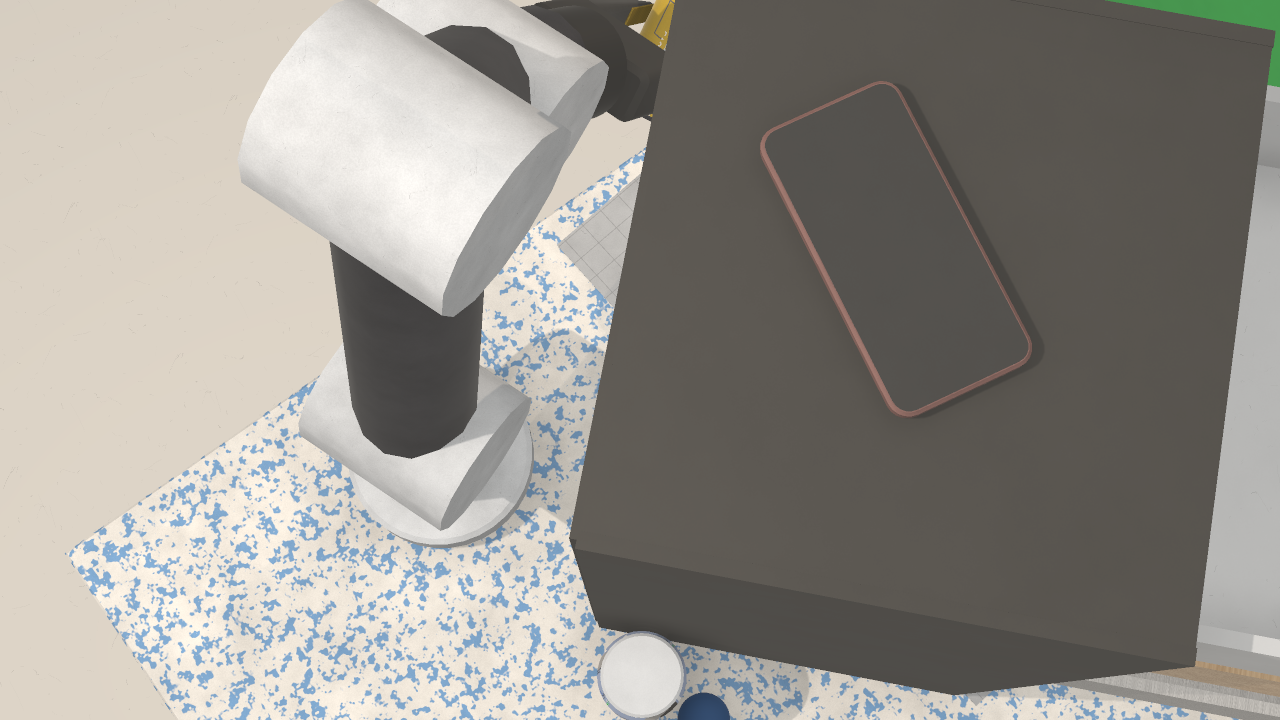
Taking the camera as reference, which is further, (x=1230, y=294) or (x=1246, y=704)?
(x=1246, y=704)

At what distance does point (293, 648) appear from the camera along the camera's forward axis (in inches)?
55.90

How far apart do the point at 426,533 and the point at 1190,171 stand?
0.726 metres

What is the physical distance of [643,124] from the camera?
7.906 ft

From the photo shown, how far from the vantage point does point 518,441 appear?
1418 mm

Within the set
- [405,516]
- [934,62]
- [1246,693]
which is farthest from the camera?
[405,516]

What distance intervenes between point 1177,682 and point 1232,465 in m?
0.386

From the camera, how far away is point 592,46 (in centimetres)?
113.5

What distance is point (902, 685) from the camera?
55.71 inches

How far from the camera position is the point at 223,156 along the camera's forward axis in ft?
7.869

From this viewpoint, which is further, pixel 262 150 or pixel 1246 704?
pixel 1246 704

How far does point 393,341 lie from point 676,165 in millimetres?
232

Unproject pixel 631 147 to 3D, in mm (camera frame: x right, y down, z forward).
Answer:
(-11, -279, 2403)

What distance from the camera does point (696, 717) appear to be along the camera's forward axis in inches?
54.04

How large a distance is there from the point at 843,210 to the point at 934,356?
79 millimetres

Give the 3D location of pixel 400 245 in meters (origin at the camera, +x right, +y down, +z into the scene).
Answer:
(-0.110, -0.053, 0.844)

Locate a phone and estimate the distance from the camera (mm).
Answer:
(895, 249), 838 mm

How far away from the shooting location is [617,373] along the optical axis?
83.4 cm
